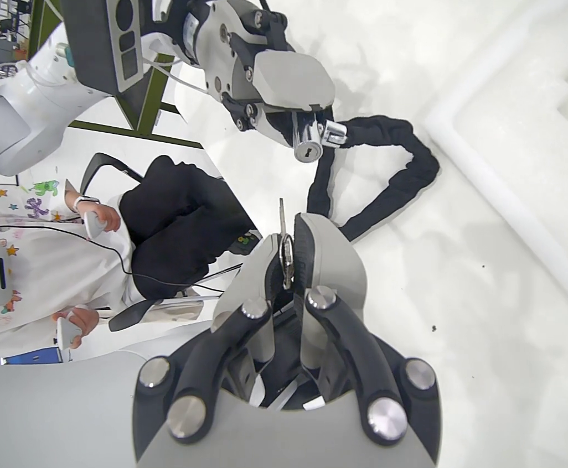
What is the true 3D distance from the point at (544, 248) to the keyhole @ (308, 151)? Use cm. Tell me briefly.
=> Straight-line distance, the point at (544, 248) to the keyhole @ (308, 151): 18.4 cm.
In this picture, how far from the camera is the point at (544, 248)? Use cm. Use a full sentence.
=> The camera sees the point at (544, 248) at a depth of 16.9 cm.
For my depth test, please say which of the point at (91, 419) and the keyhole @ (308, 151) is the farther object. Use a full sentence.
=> Of the point at (91, 419) and the keyhole @ (308, 151), the one with the larger depth is the point at (91, 419).
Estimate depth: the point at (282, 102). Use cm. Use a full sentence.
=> In this image, the depth of the point at (282, 102) is roughly 16.4 cm.
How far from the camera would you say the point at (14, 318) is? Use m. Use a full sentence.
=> The point at (14, 318) lies at roughly 0.624 m from the camera.
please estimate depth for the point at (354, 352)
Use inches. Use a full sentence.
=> The estimated depth of the point at (354, 352) from the camera is 2.8 in.
